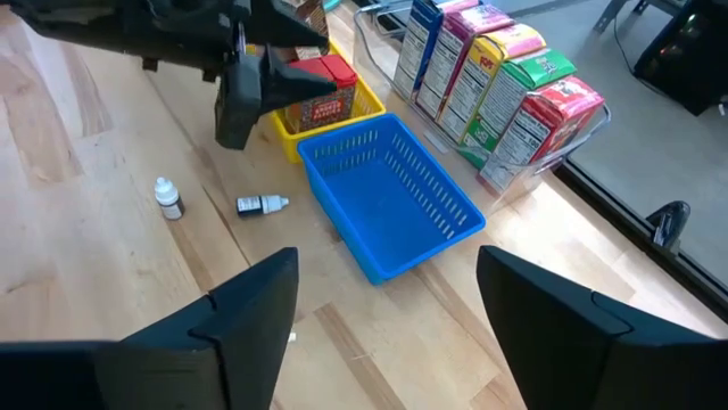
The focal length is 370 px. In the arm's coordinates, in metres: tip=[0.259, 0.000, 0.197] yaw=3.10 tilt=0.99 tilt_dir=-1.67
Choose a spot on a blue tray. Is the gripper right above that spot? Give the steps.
Blue tray: pixel (387, 199)
Spot straight below the gripper: (352, 390)
Gap right in the image ≈ 0.032 m
Gap up in the image ≈ 0.182 m
Image right, in the arm's axes = (cos(yaw), sin(yaw)) = (cos(3.10), sin(3.10)) = (-0.999, 0.042)
Image up, in the arm's axes = (-sin(yaw), cos(yaw)) = (-0.042, -0.999)
Move = gap right × image right + gap up × image up = 0.032 × (-0.999, 0.042) + 0.182 × (-0.042, -0.999) = (-0.040, -0.180) m
New position = tip + move = (0.259, 0.000) + (-0.040, -0.180) = (0.219, -0.180) m
Distance to move = √((-0.040)² + (-0.180)²) = 0.184 m
Lined up (within 0.02 m)? 0.184 ≥ 0.02, so no
